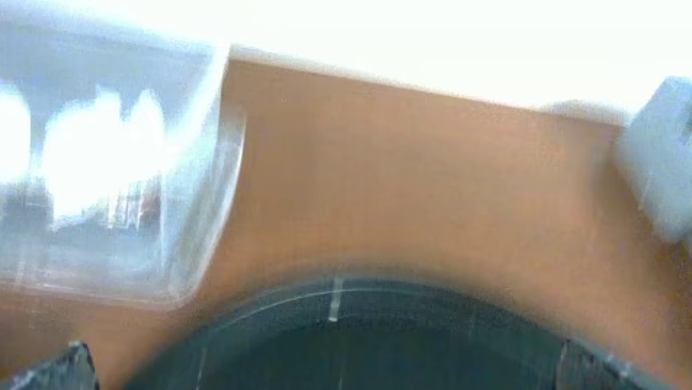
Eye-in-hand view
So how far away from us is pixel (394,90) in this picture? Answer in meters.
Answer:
0.572 m.
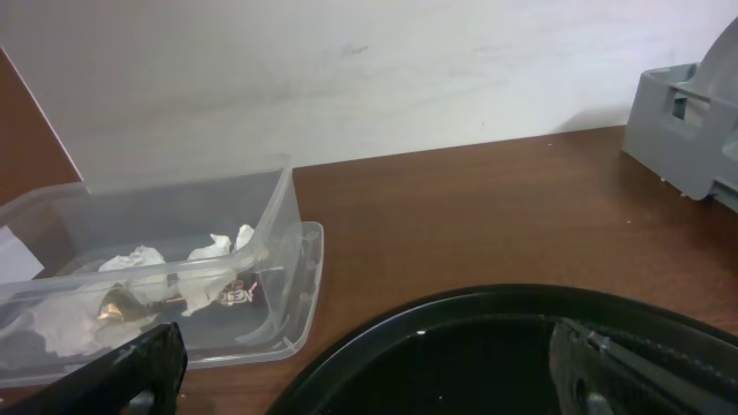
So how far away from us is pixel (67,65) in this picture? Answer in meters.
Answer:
0.561 m.
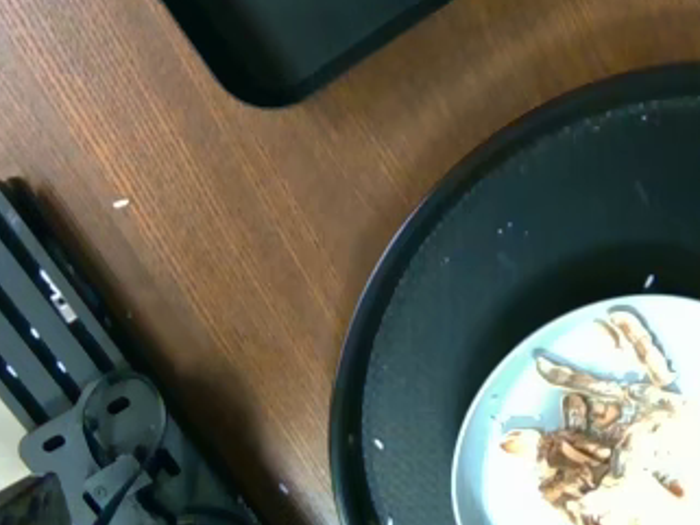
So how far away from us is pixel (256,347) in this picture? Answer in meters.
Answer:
0.357 m.
